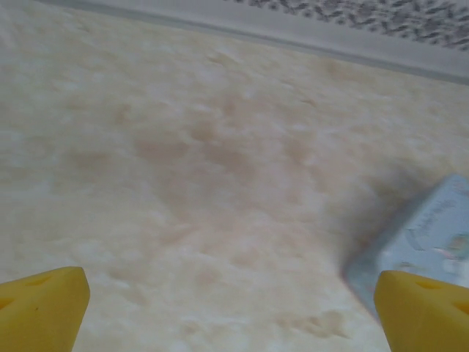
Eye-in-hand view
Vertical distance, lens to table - 326 mm
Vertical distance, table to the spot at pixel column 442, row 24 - 70 mm
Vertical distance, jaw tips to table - 228 mm
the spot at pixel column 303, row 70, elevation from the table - 0 mm
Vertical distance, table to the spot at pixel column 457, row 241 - 76 mm
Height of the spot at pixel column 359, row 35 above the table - 25 mm
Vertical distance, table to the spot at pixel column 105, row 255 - 0 mm
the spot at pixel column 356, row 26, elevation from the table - 39 mm
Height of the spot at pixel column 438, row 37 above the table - 49 mm
